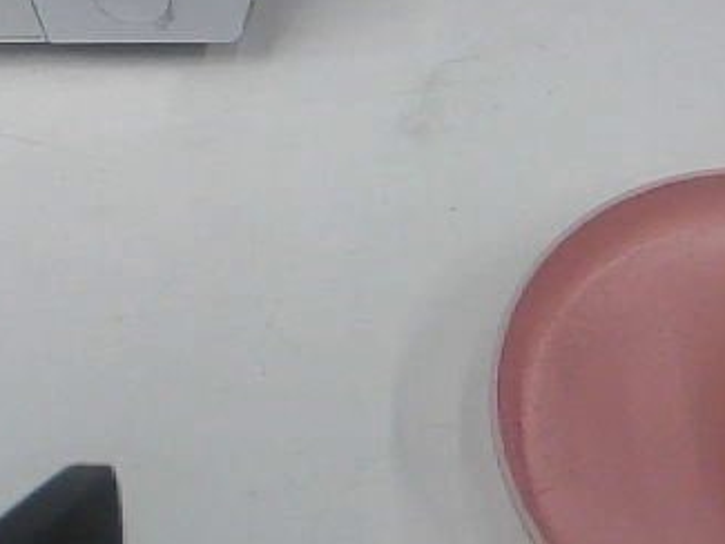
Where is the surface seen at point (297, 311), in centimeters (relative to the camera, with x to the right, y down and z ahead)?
(-2.5, 1.5, 44.1)

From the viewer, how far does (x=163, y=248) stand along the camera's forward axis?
46.9 centimetres

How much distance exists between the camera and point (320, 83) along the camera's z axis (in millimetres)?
525

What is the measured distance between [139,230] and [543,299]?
0.578 ft

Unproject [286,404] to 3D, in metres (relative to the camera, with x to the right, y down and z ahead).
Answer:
(-0.028, 0.049, 0.414)

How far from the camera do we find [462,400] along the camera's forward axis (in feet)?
1.333

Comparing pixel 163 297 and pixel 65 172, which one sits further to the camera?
pixel 65 172

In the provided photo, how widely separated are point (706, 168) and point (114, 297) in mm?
252

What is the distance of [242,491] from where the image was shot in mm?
393

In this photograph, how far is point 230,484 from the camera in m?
0.395

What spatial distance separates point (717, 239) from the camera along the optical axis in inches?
16.94

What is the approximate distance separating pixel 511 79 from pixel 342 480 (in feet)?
0.716

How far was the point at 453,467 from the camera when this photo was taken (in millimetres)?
390

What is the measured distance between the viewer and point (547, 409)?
0.394m

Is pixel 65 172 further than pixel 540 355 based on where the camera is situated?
Yes

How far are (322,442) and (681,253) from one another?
15.7cm

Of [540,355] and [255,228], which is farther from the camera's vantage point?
[255,228]

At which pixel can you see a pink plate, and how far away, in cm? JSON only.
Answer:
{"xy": [623, 406], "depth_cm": 39.2}
